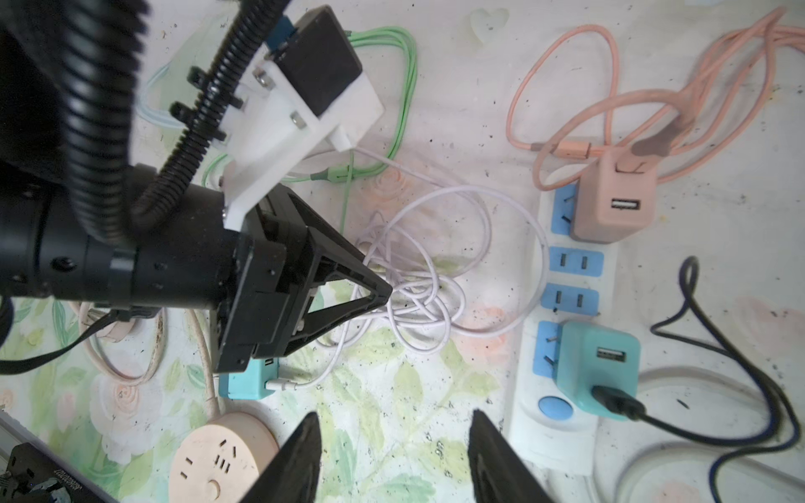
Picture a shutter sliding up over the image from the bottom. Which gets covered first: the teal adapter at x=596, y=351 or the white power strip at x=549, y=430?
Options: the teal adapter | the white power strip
the white power strip

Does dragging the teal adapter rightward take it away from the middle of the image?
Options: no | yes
yes

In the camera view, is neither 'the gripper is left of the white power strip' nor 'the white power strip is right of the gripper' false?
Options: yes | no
yes

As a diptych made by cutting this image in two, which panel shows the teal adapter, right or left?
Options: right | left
right

